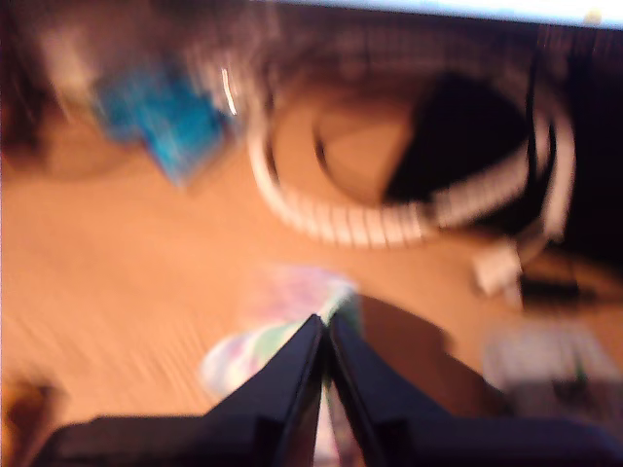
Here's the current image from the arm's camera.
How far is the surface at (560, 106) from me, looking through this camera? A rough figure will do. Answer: roughly 28 centimetres
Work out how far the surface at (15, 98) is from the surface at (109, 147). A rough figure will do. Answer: roughly 12 centimetres
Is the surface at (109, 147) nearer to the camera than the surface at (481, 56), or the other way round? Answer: the surface at (481, 56)
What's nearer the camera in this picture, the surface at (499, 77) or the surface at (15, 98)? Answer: the surface at (499, 77)
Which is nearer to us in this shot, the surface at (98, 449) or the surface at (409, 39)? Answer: the surface at (98, 449)
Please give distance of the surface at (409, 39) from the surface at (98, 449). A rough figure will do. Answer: roughly 38 centimetres
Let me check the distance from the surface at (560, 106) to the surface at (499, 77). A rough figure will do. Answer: roughly 5 centimetres
